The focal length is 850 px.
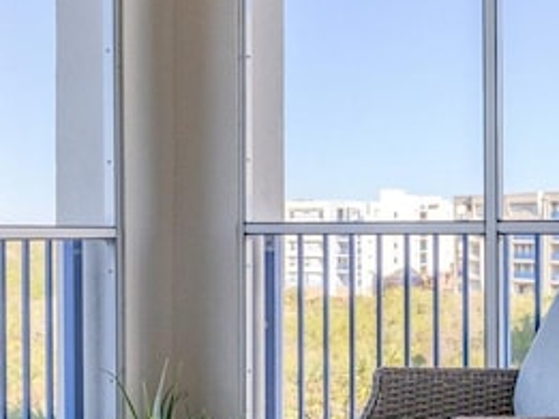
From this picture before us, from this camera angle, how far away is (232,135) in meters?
3.38

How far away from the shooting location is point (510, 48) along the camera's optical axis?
2941 millimetres

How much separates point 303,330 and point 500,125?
113 centimetres

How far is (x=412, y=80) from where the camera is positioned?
312cm

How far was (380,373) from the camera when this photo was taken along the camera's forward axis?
99.6 inches

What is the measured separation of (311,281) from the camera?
11.1ft

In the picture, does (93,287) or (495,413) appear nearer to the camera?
(495,413)

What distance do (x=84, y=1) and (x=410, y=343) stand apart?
1784 millimetres

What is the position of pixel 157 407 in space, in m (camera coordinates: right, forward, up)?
(-0.47, 3.23, -0.76)

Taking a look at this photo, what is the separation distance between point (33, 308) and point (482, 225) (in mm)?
1633

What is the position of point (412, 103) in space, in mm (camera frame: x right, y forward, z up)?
(486, 3119, 386)

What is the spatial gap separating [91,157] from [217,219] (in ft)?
1.79

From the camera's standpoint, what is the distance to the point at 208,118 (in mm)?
3424

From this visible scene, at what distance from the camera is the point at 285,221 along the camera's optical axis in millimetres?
3332

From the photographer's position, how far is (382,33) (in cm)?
319

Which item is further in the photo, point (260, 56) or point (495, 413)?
point (260, 56)

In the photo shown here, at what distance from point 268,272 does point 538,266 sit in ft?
3.46

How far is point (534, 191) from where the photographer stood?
9.46 ft

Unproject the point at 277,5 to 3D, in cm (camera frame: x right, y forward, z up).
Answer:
(-1, 342, 81)

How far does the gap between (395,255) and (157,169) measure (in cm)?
101
